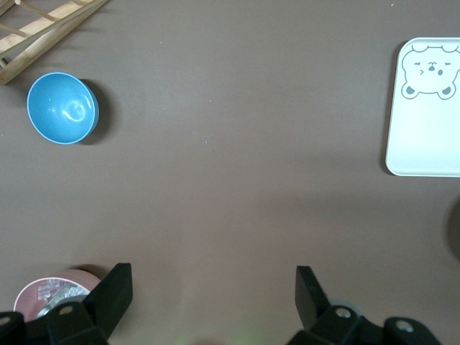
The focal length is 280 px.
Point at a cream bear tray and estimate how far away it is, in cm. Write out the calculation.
Pixel: (424, 138)
Edges: (422, 38), (422, 175)
Span in the image = 175 - 38 = 137 px
Real span ≈ 27.0 cm
Distance from the camera = focal length · real span / span in the image = 280 · 27.0 / 137 = 55.2 cm
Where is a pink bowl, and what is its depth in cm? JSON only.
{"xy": [27, 303], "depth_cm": 61.1}
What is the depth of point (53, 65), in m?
0.573
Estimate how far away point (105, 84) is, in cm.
57.5
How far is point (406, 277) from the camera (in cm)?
62.6
